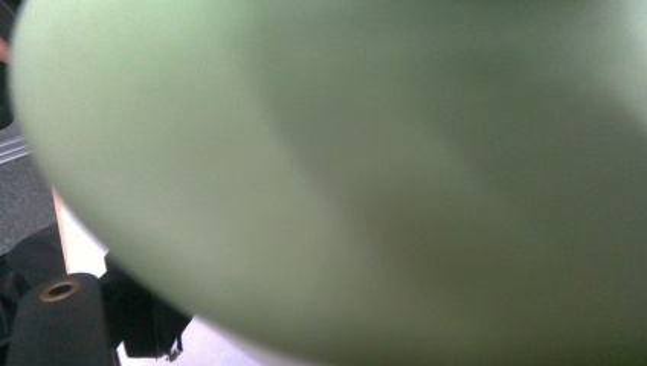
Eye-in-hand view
<question>how far is the point at <26, 205> from the point at <19, 148> in real life
Round it. Tell me briefly.</question>
<answer>Around 10in.</answer>
<question>Check: the point at <31, 189> nearer than 20in to camera?</question>
<answer>No.</answer>
<question>Compute the depth of the point at <19, 148> in camera coordinates. Round it. Answer in a sentence.</question>
<answer>The point at <19, 148> sits about 43in away.</answer>
